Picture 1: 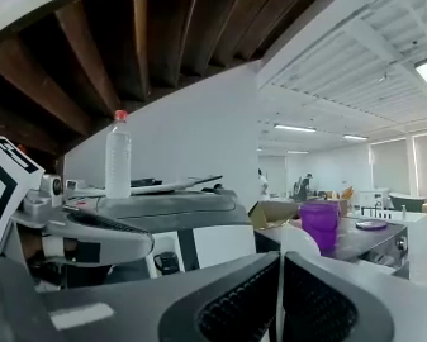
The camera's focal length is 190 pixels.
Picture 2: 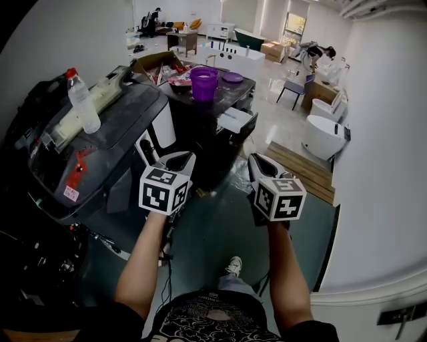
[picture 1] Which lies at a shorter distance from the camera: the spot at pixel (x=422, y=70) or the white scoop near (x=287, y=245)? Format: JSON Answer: {"result": "white scoop near (x=287, y=245)"}
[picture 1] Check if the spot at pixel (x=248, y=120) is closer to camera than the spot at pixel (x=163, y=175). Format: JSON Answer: {"result": false}
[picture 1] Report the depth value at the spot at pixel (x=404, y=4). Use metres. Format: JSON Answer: {"result_m": 0.60}
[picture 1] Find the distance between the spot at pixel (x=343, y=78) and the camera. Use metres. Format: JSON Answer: {"result_m": 2.15}
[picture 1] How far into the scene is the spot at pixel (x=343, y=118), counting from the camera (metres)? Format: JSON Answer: {"result_m": 3.49}
